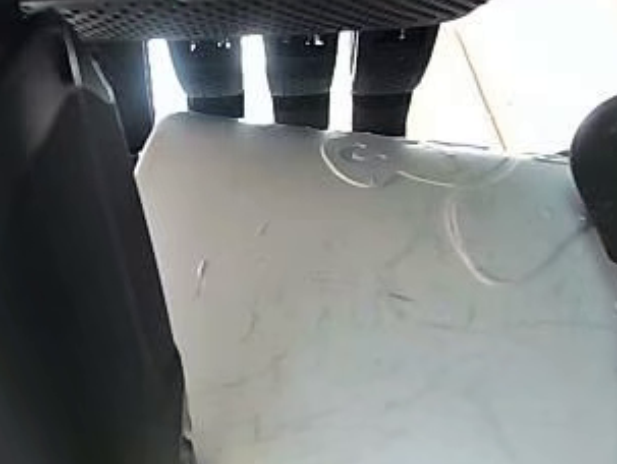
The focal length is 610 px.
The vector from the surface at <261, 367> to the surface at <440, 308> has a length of 29 millimetres.
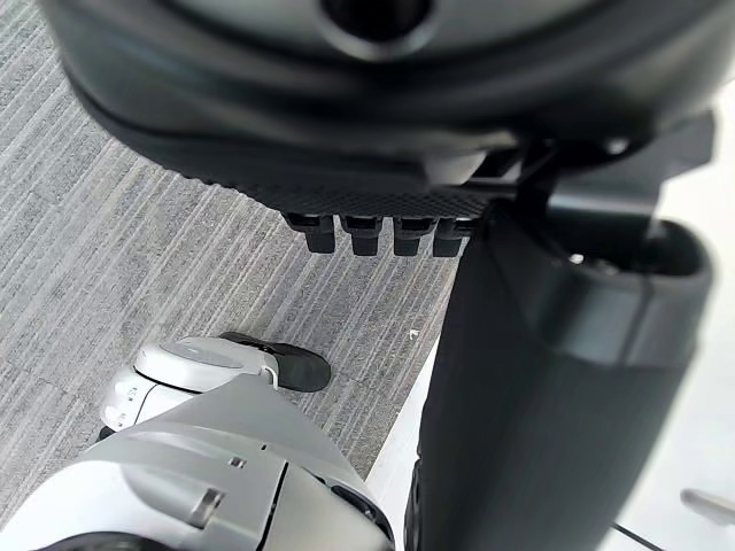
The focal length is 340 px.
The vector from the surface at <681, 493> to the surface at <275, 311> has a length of 544 millimetres.
